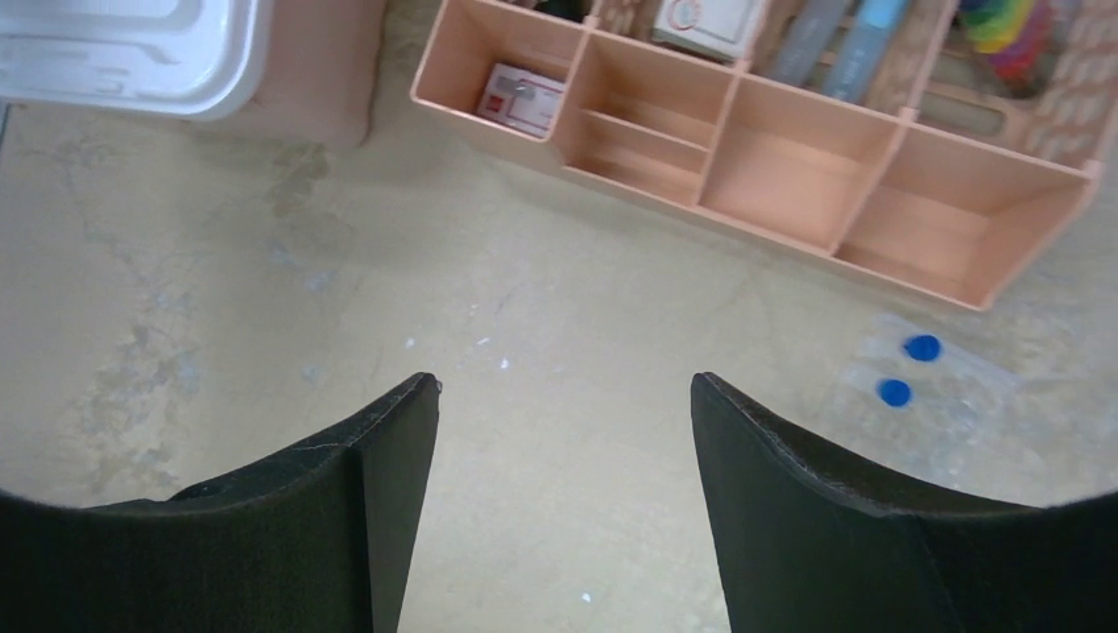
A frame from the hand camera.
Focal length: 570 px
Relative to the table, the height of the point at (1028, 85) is 21mm.
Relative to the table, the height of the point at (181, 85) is 152mm.
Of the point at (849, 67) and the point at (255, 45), the point at (849, 67) is lower.
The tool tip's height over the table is 229mm.
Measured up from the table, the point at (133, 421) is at 0mm.
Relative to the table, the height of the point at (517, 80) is 17mm.
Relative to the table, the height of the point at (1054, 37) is 22mm.
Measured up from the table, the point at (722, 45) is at 37mm.
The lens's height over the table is 376mm.
